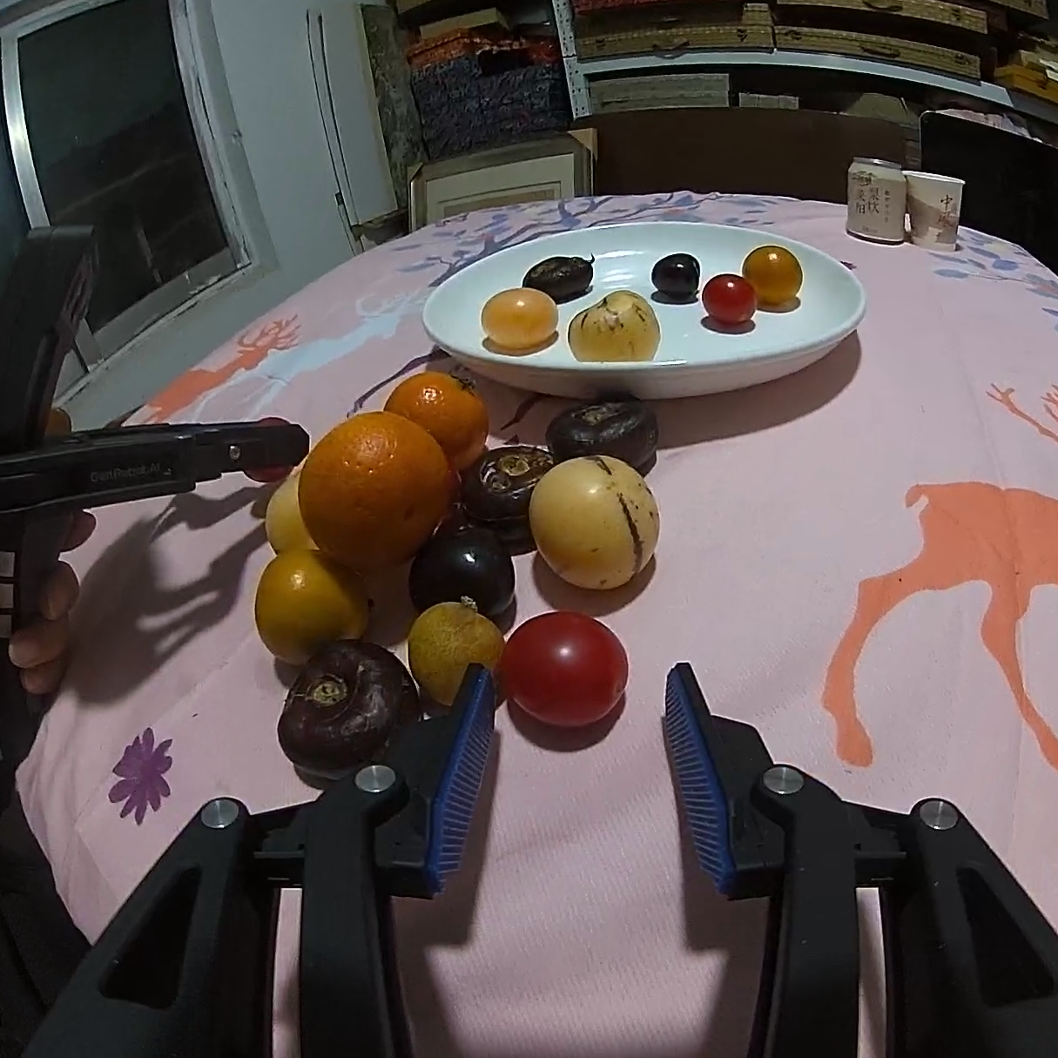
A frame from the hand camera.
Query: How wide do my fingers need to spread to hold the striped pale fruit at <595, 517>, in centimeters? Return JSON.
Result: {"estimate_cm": 4}
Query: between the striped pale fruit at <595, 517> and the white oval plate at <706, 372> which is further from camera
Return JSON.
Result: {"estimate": "white oval plate"}
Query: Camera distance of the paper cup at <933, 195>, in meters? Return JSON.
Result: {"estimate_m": 0.37}
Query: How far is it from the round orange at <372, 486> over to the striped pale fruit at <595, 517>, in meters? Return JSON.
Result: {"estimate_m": 0.06}
